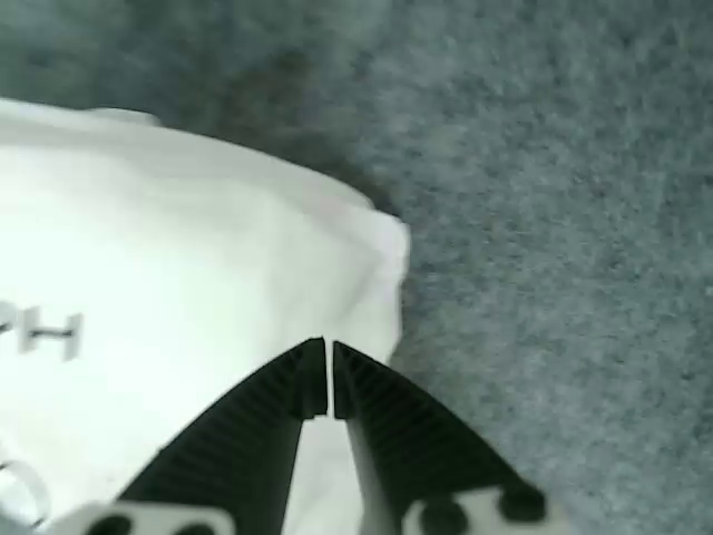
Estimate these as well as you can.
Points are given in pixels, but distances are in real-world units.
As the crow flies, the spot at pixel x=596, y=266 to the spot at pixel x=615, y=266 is 0.6 cm.
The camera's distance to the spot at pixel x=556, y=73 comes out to 16.0 cm.
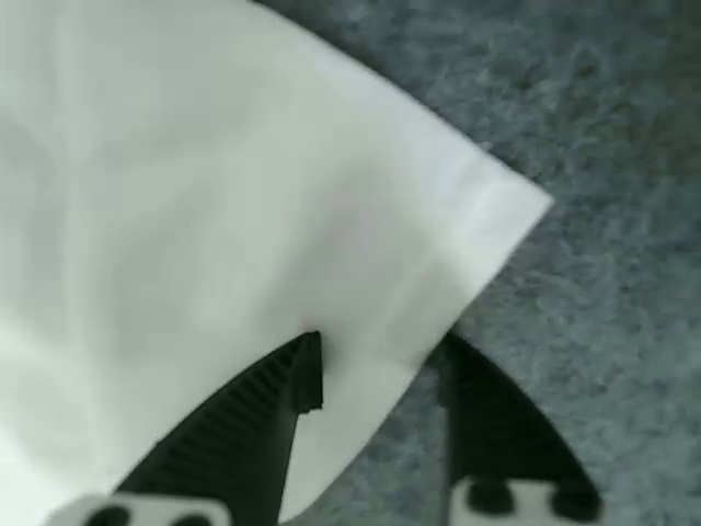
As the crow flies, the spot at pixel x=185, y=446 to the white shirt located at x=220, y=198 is 5.5 cm.
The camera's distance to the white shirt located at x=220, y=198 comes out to 11.7 cm.
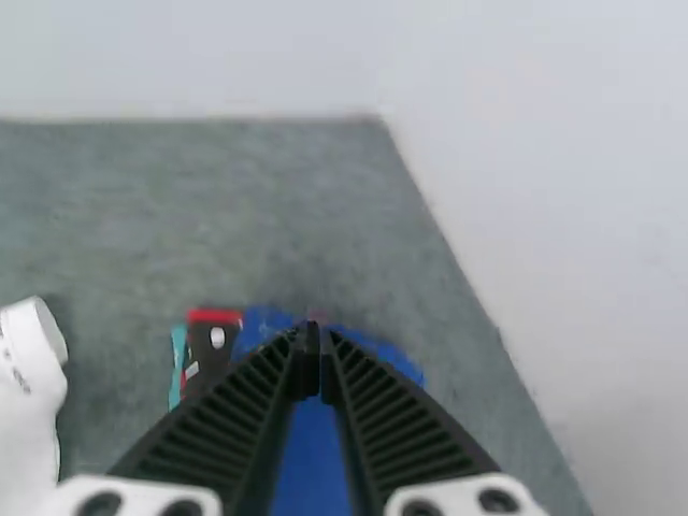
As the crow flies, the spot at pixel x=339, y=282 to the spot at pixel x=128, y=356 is 19.0 cm.
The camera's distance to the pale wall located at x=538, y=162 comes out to 42.7 cm.
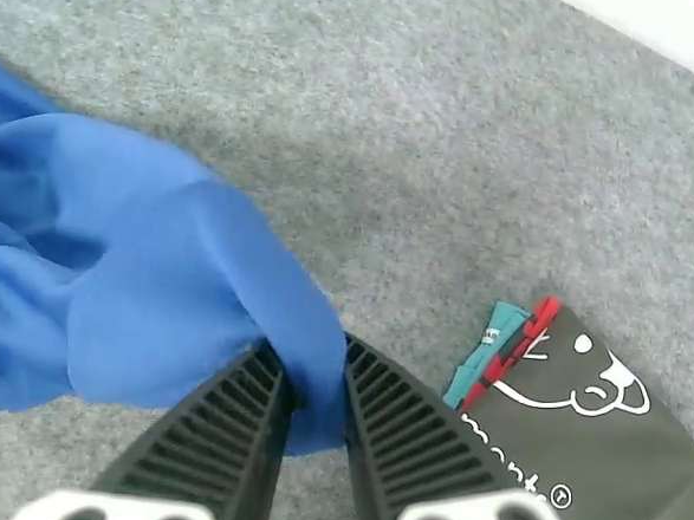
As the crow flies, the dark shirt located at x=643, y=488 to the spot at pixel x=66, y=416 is 30.6 cm.
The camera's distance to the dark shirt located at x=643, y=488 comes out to 28.7 cm.
